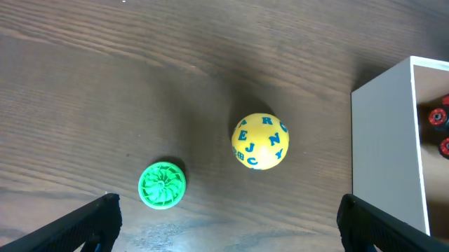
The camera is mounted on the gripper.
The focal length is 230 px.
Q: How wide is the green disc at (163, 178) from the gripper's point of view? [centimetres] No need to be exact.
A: 5 centimetres
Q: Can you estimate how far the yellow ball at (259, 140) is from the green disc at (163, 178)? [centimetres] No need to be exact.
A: 12 centimetres
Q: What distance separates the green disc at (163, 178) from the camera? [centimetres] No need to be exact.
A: 25 centimetres
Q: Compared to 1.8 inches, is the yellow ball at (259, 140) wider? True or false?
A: true
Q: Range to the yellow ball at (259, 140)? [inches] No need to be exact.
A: 9 inches
